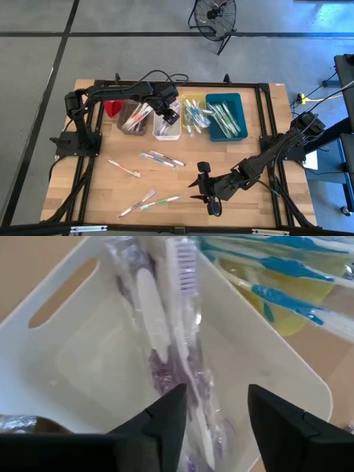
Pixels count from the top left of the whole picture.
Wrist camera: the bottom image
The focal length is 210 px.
Query: Quick check: fingertips to the wrapped purple-and-white toothbrush seen at <173, 334>, along the approach axis, how far? Tell me briefly.
Result: 3.9 cm.
Query: Operator question: how far should I jog the arm left/right and up/down to center on the wrapped purple-and-white toothbrush seen at <173, 334>? Reply in plain English.
Result: 2.6 cm to the left and 2.1 cm up in the tool frame.
